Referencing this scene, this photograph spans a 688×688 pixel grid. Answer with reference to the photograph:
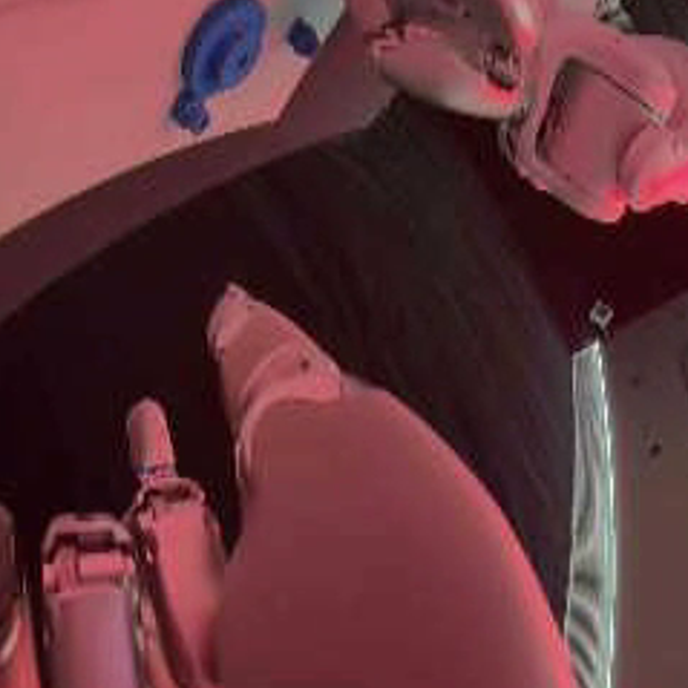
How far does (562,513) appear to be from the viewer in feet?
5.180

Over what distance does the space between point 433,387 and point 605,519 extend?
4.110 ft

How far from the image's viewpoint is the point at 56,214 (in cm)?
20.2

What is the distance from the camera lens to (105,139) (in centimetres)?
19.3

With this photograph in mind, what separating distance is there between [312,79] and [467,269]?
1315mm

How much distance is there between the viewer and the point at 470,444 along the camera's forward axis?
1.161 metres

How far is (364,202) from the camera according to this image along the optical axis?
119.9cm

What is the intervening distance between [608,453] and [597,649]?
879 millimetres

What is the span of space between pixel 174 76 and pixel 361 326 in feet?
2.540

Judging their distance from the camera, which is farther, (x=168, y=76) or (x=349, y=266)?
(x=349, y=266)

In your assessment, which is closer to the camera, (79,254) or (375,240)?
(79,254)

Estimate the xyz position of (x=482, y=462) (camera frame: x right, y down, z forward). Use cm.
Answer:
(44.1, 27.5, 118.1)

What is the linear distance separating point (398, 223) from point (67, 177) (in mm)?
1193

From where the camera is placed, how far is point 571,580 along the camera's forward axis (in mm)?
1454

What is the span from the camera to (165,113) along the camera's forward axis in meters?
0.227

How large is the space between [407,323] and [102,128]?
98.5 centimetres

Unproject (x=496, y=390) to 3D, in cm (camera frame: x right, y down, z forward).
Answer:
(56.4, 11.3, 141.1)

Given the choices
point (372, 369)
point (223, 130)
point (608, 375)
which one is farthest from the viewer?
point (608, 375)

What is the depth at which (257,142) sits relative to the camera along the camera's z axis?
40.2 cm

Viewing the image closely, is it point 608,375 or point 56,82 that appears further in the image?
point 608,375

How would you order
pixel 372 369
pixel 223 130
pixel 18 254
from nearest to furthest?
1. pixel 18 254
2. pixel 223 130
3. pixel 372 369

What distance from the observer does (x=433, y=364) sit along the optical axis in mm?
1147

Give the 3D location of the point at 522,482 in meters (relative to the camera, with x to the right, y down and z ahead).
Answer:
(0.674, 0.370, 1.351)
